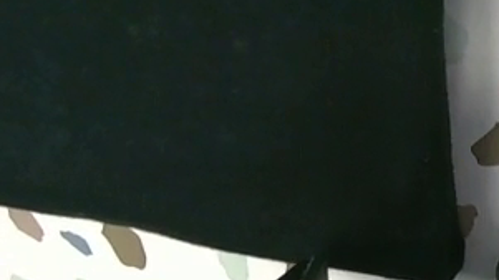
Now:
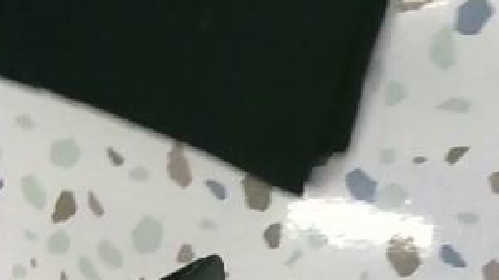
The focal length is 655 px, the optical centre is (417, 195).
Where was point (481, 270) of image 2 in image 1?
out of view
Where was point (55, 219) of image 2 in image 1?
out of view
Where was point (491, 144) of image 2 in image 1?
out of view
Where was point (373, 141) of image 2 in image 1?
out of view
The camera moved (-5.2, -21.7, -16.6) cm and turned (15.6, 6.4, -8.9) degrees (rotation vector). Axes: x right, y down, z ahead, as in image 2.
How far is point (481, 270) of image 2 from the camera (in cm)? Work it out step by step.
Same point in image 1: out of view, so can't triangulate
Depth by eye ≈ 26.1 cm
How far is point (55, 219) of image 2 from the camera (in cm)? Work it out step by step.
Same point in image 1: out of view, so can't triangulate
Depth by eye ≈ 32.4 cm
